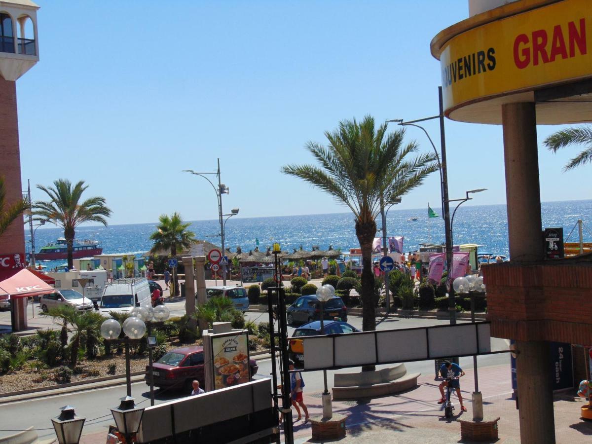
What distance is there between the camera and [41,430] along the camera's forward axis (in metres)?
14.8

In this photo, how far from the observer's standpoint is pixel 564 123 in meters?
11.2

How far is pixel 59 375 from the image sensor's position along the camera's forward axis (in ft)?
62.9

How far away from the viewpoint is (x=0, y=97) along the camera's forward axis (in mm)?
28391

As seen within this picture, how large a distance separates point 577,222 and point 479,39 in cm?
1872

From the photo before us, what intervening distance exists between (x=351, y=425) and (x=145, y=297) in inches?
785

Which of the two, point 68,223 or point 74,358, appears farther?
point 68,223

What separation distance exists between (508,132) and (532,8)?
1.82 meters

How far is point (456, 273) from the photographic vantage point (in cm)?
2470

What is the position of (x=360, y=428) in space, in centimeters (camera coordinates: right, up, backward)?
(136, -435, -1394)

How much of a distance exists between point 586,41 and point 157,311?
1074cm

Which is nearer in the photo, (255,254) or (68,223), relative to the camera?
(68,223)

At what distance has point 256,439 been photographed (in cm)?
1123

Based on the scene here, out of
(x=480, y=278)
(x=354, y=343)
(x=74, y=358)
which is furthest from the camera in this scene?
(x=74, y=358)

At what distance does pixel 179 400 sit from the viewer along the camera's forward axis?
999cm

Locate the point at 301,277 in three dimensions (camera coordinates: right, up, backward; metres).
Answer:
(0.31, -3.08, -36.50)

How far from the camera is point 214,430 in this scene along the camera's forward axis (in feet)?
34.8

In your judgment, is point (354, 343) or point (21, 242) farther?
point (21, 242)

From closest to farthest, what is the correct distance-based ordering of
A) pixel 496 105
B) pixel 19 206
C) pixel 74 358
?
pixel 496 105 → pixel 74 358 → pixel 19 206

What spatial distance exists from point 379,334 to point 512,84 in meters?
4.98

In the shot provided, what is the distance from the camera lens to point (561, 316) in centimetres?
898

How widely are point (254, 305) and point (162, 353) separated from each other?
1448 cm

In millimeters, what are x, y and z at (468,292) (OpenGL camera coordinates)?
(4029, -1643, -15508)
